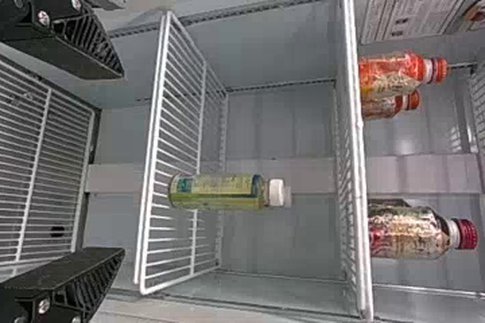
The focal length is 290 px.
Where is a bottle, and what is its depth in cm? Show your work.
Location: (412, 234)
Edge pixels: (422, 259), (424, 207)
Span in pixels = √((424 − 422)² + (259 − 207)²) = 52 px
True span ≈ 6.4 cm
Distance = focal length × true span / span in pixels = 290 × 6.4 / 52 = 35.7 cm
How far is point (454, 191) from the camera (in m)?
0.607
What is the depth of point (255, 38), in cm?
57.0
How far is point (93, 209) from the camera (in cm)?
88.6
